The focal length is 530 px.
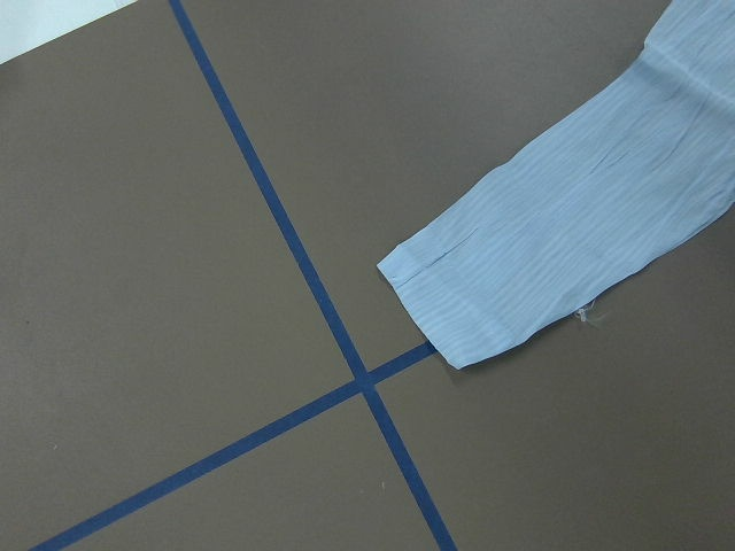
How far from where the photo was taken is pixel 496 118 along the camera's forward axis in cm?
43.4

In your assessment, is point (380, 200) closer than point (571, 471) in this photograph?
No

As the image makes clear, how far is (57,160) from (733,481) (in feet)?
1.843

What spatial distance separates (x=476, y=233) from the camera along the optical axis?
1.339ft

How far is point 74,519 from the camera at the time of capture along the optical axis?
0.370 metres

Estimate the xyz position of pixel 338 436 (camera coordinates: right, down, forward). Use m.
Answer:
(-0.021, 0.111, 0.375)

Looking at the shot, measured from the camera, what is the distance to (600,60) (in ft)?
1.454

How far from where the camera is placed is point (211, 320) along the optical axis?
40.2cm

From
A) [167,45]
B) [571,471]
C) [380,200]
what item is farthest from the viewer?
[167,45]

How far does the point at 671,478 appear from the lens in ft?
1.167

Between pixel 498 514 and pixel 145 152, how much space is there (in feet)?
1.274

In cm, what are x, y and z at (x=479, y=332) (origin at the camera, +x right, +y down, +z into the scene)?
(8.0, 3.9, 38.4)

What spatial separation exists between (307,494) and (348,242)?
18.4 cm

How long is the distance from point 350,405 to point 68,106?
1.156ft

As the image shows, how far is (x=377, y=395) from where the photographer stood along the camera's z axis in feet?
1.250

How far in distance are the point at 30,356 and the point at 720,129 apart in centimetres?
56.1

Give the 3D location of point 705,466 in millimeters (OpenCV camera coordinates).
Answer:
(226, 126, 356)

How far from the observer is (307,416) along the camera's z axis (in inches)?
14.96

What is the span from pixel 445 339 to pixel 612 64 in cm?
27.1

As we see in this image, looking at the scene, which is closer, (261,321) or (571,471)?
(571,471)

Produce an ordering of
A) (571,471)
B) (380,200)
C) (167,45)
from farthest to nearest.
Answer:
(167,45)
(380,200)
(571,471)

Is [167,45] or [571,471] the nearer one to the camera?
[571,471]

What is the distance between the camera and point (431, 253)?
1.330 feet
